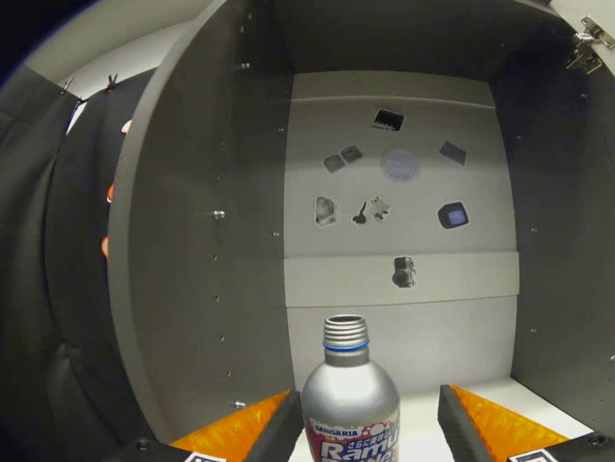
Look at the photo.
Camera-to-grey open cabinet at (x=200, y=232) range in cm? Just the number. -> 19.9
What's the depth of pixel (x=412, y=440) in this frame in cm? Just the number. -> 22.0
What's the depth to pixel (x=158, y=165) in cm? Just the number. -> 14.9
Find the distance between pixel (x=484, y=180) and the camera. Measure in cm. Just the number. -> 37.6
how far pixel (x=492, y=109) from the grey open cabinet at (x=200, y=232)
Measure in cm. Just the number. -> 50.0
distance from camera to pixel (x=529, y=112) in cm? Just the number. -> 28.0
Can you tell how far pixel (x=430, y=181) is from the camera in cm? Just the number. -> 39.1
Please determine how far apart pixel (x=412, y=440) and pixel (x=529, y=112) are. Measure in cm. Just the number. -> 50.6
